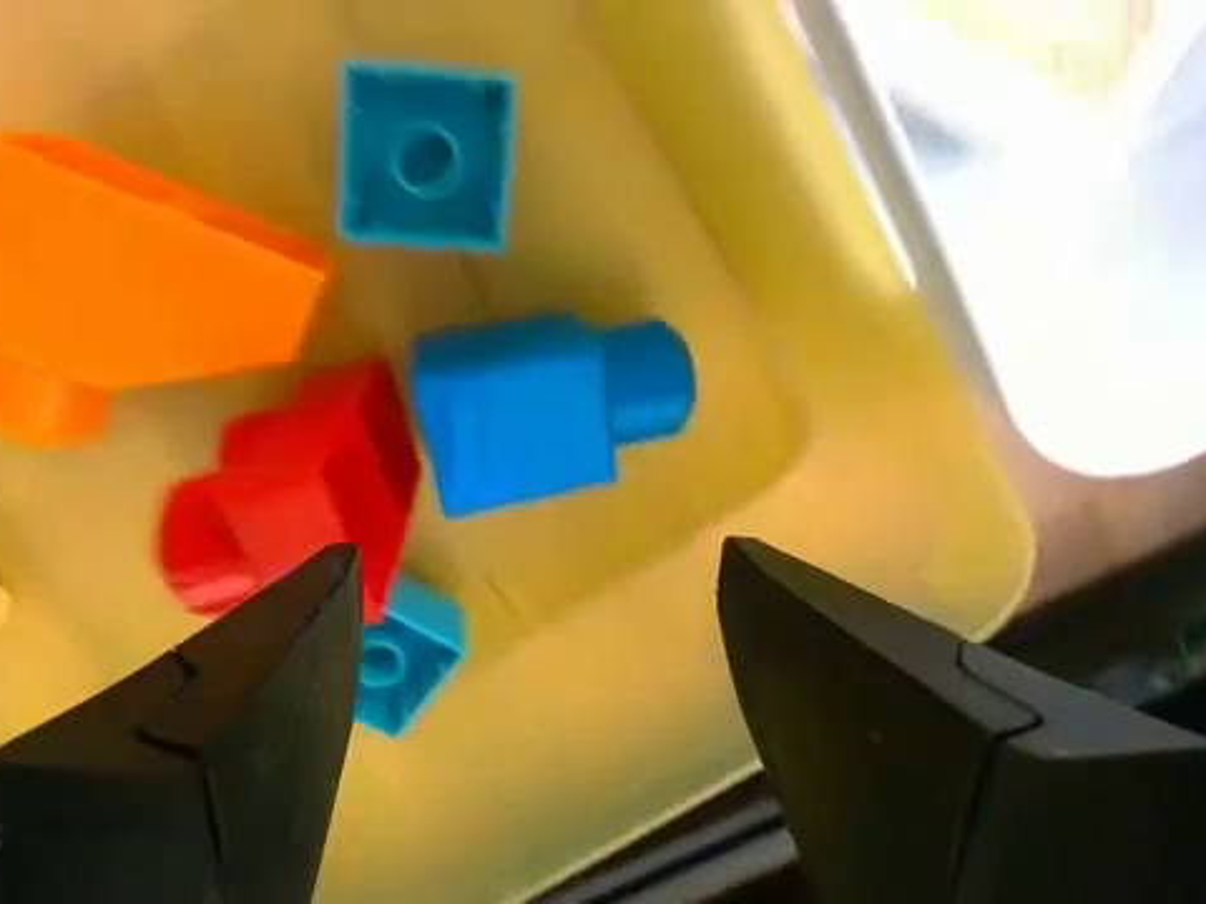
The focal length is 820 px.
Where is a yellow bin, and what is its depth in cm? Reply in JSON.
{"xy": [694, 222], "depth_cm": 18.5}
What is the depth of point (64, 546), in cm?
20.3
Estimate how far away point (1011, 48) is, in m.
0.160
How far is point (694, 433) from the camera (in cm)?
20.5
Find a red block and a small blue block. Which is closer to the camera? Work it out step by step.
Red block: pixel (310, 488), depth: about 13.3 cm
Small blue block: pixel (415, 644), depth: about 19.8 cm
Comparison: 13.3 < 19.8
Closer to the camera: red block
